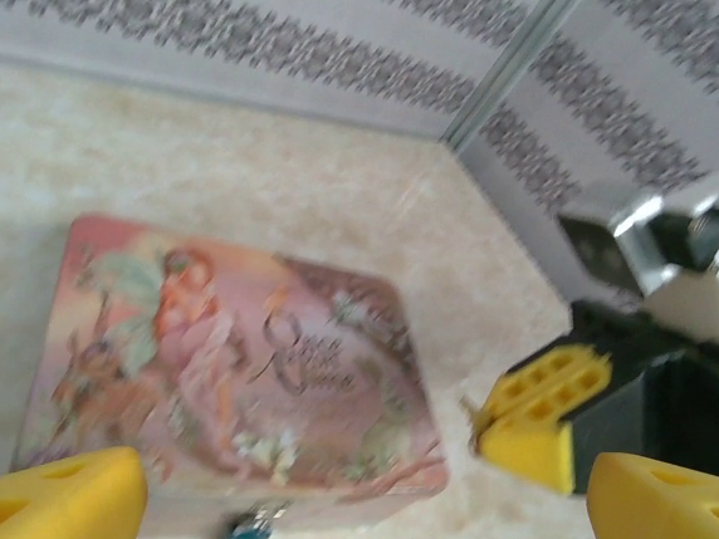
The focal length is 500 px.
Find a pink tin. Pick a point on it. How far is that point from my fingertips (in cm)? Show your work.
Where the fingertips would meet: at (366, 476), depth ~ 9.4 cm
Pink tin: at (239, 354), depth ~ 30.4 cm
Forward = object depth - fingertip depth = 30.4 - 9.4 = 21.0 cm
Right of the fingertips ~ -7.6 cm
Down from the fingertips ~ 0.2 cm
Distance = sqrt(forward**2 + right**2 + down**2) = sqrt(21.0**2 + (-7.6)**2 + 0.2**2) = 22.3 cm
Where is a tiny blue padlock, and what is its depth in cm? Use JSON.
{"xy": [248, 532], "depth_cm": 28.0}
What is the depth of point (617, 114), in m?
0.73
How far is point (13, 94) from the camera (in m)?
0.45
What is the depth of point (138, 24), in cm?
53.5
